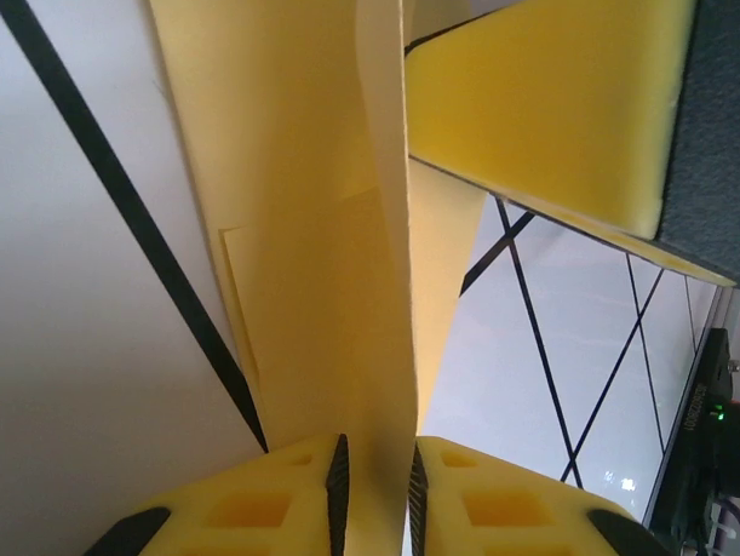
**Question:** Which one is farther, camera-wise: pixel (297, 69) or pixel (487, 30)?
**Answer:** Pixel (297, 69).

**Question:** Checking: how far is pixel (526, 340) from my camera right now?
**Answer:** 16.2 centimetres.

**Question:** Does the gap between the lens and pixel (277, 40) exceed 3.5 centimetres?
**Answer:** Yes.

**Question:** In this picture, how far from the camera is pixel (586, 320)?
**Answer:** 20.0 centimetres.

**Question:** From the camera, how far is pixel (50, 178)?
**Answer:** 6.5 centimetres.

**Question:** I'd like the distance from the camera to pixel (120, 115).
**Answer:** 7.2 centimetres.

